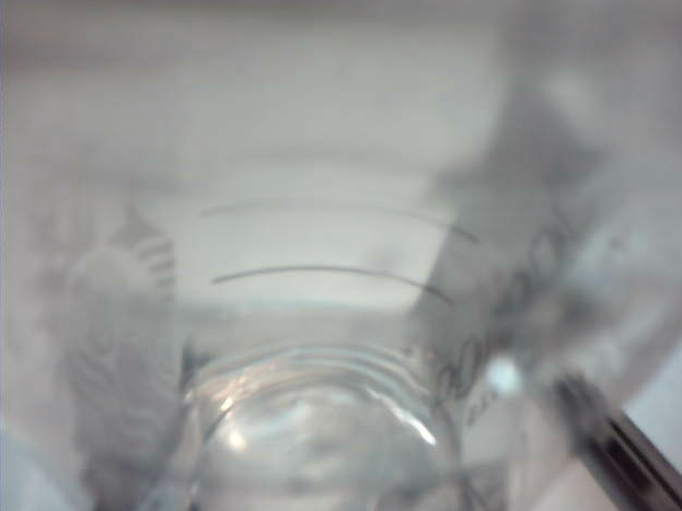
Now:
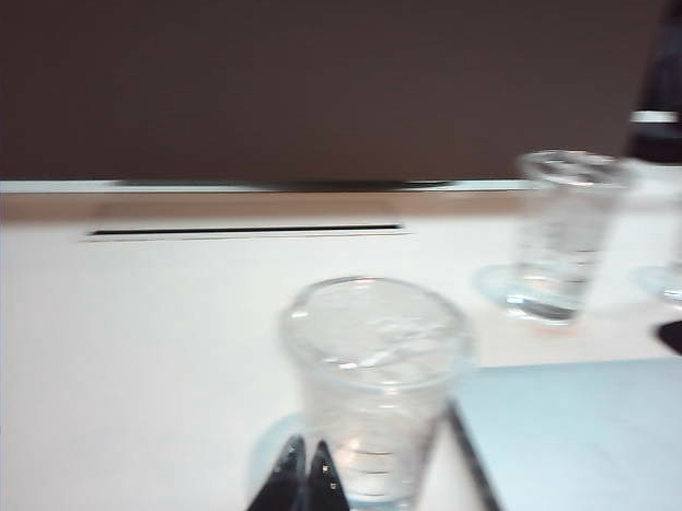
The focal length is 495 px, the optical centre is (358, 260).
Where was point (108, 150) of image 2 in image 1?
out of view
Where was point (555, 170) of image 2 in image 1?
out of view
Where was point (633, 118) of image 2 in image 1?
out of view
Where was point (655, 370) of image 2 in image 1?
out of view
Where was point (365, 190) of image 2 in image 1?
out of view
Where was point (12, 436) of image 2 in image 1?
out of view
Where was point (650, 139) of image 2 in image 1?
out of view
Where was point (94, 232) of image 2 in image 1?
out of view
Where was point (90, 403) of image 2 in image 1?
out of view
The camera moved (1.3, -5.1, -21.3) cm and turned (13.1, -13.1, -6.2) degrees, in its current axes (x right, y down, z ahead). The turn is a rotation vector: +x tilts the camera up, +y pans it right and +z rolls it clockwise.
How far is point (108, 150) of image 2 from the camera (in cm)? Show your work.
Same point in image 1: out of view, so can't triangulate
Estimated depth ≈ 67.4 cm
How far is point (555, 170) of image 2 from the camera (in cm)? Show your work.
Same point in image 1: out of view, so can't triangulate
Estimated depth ≈ 42.6 cm
